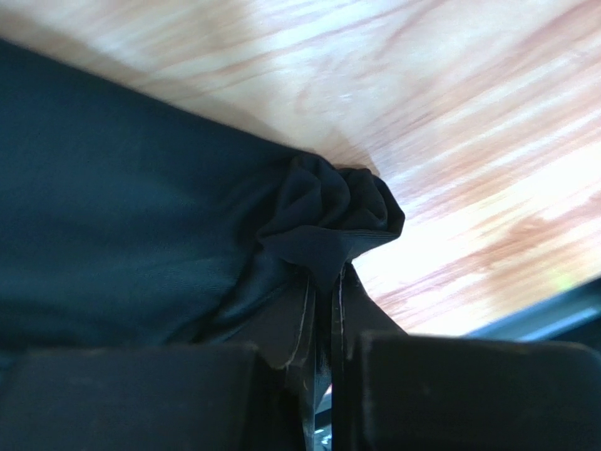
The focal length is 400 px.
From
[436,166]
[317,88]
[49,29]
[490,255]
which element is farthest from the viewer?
[490,255]

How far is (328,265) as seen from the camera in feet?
0.42

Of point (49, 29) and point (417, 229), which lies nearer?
point (49, 29)

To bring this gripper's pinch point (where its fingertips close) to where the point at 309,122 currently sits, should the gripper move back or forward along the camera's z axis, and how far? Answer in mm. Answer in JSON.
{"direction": "back", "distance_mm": 29}

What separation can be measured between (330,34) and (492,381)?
9.7 centimetres

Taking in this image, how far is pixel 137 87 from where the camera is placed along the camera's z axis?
10.4cm

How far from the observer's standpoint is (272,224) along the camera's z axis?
5.11 inches

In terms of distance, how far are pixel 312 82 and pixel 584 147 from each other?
116 mm

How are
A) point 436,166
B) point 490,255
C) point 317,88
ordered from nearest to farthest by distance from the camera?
point 317,88 → point 436,166 → point 490,255

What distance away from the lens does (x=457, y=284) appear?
19.5 centimetres

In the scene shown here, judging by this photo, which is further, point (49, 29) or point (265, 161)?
point (265, 161)

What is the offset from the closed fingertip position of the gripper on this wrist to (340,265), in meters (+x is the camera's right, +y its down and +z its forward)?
(0.005, -0.004, -0.021)

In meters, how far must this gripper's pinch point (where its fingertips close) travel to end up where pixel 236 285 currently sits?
0.03

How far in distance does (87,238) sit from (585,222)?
21.1 cm

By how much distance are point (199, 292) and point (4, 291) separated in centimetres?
6.1

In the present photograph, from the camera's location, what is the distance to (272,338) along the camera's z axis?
0.08 meters

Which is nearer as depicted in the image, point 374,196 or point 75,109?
point 75,109

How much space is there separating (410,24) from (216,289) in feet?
0.37

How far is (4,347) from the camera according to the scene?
0.489 feet

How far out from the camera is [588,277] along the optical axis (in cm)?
22.1

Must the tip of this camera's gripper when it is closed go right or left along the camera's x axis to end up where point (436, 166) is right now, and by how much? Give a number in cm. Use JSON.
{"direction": "right", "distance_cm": 4.1}

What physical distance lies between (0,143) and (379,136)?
0.10m

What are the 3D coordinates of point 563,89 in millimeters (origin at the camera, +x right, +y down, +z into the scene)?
(90, -47, 132)

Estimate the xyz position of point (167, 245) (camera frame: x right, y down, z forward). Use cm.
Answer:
(-4.4, 0.7, 13.8)

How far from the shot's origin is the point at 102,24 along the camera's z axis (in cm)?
9.3

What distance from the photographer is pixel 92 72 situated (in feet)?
0.33

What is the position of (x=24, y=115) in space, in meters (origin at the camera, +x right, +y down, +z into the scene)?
(-0.068, -0.027, 0.102)
